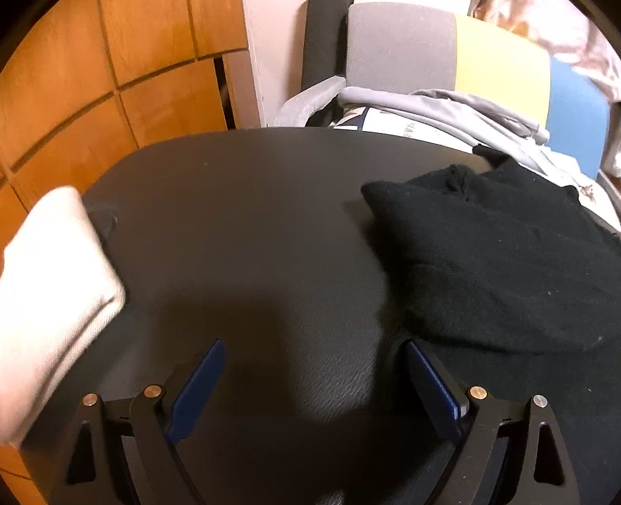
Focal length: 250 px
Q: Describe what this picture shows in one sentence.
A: Two dark gripper jaws reach over a dark, smooth surface with a folded white cloth on the left and a black cloth on the right, with a wooden floor and a chair-like seat with coloured panels behind.
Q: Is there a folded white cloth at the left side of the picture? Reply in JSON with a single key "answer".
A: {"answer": "yes"}
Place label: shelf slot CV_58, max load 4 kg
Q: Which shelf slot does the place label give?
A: CV_58
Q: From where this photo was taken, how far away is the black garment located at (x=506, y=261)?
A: 4.7 inches
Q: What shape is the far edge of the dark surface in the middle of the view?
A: Curved, rounded
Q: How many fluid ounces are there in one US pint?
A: 16 fluid ounces
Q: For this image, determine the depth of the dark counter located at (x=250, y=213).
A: 7.4 inches
